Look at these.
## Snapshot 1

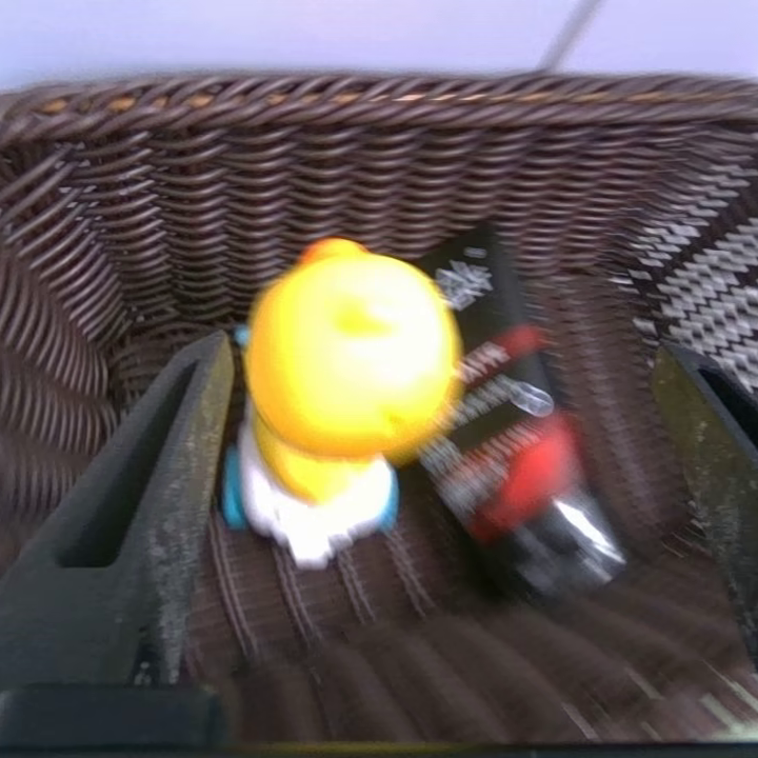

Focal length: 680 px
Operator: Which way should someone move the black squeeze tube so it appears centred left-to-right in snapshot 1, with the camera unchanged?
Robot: left
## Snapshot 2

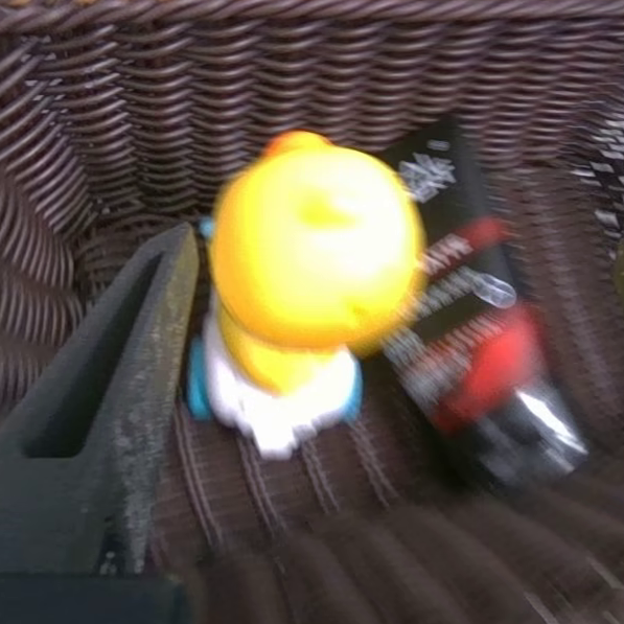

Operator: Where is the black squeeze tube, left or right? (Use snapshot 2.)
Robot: right
